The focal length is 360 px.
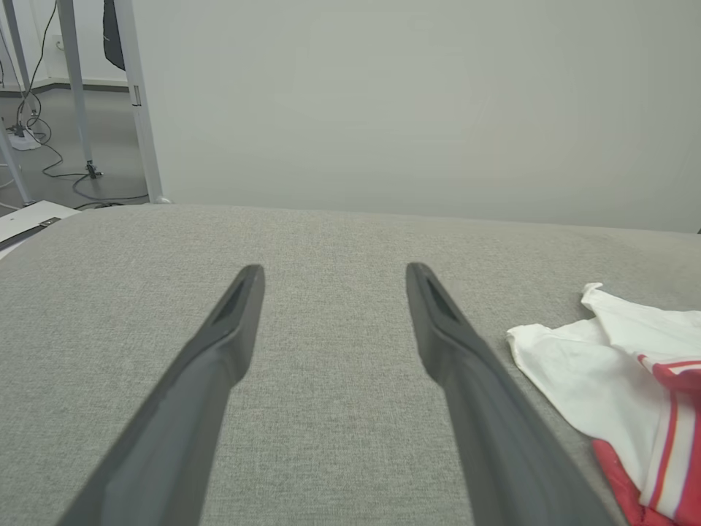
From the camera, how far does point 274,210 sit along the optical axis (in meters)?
0.438

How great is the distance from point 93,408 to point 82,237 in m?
0.217

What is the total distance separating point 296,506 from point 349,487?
28 mm

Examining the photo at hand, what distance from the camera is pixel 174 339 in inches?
9.40

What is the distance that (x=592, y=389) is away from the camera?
0.816ft

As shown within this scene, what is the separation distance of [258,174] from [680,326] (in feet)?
1.925

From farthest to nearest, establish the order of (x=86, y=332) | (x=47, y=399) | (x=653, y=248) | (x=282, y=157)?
(x=282, y=157)
(x=653, y=248)
(x=86, y=332)
(x=47, y=399)

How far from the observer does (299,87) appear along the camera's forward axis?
547 mm

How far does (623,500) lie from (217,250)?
331 millimetres

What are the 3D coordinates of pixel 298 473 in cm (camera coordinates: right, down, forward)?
(-2.7, 10.9, 18.4)

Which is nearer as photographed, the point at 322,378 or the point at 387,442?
the point at 387,442

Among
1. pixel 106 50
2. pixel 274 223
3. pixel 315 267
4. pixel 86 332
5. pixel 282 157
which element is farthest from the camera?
pixel 106 50

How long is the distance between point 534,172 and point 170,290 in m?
0.622

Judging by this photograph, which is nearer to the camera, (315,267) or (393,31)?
(315,267)

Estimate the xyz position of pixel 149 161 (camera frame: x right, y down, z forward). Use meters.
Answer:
(-0.362, -0.184, 0.606)

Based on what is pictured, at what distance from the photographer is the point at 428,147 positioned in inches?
24.08

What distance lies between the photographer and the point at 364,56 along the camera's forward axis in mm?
528

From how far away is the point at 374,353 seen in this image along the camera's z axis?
0.252 meters

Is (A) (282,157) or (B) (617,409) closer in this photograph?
(B) (617,409)

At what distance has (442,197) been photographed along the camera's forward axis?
66.6 cm

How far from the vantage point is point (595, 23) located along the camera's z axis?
1.690ft

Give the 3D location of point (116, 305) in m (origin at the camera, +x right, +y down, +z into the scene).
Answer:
(-0.179, 0.033, 0.258)

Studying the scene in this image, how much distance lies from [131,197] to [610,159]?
4.040ft
